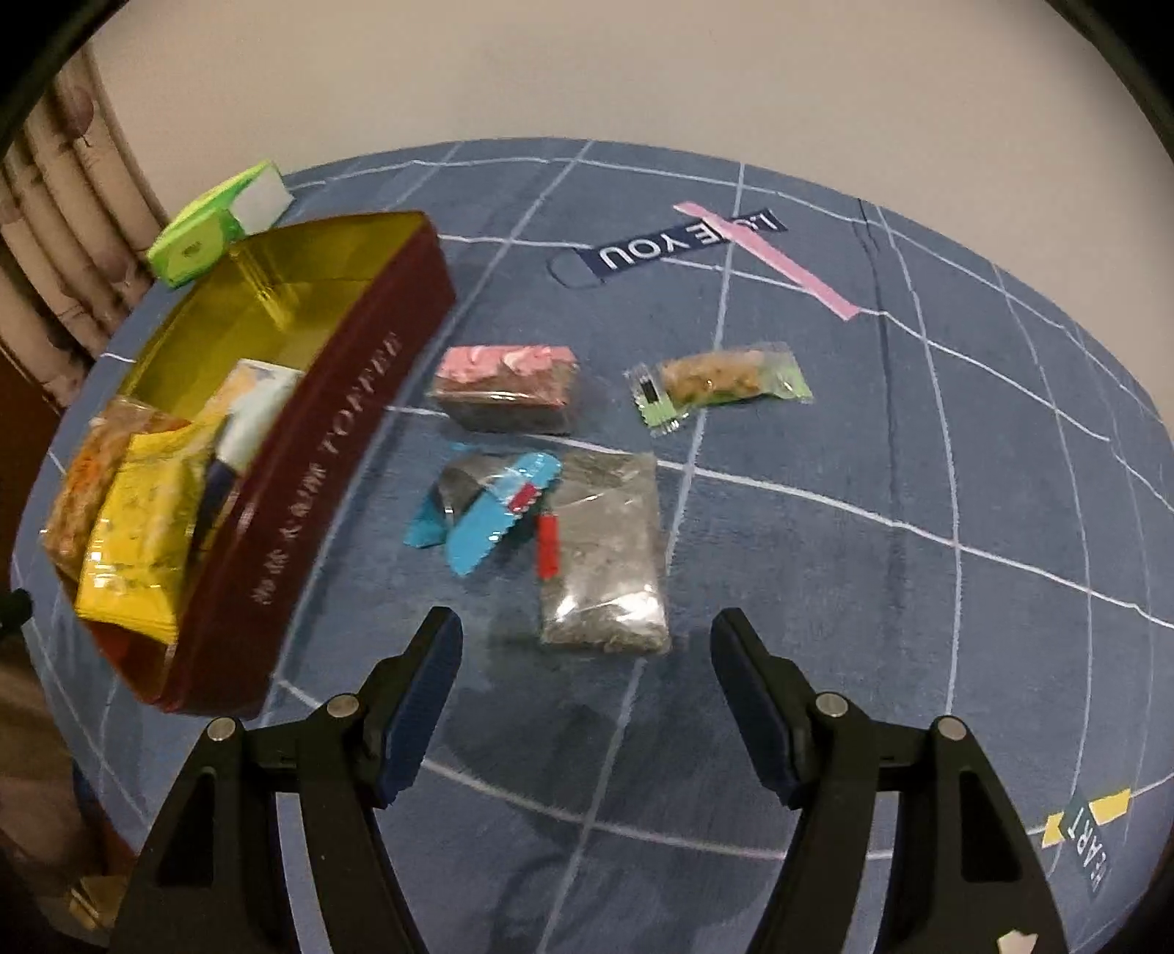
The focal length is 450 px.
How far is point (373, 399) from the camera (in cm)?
17.0
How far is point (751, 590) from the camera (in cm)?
14.2
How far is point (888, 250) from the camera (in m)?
0.23
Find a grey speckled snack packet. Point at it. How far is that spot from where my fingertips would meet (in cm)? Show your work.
Where the fingertips would meet: at (588, 623), depth ≈ 12.9 cm
Grey speckled snack packet: at (605, 594), depth ≈ 11.9 cm
Ahead = object depth − fingertip depth = 11.9 − 12.9 = -1.0 cm
Right of the fingertips ≈ 0.4 cm
Down from the fingertips ≈ -1.1 cm
Distance = √(ahead² + right² + down²) = √((-1.0)² + 0.4² + (-1.1)²) = 1.5 cm
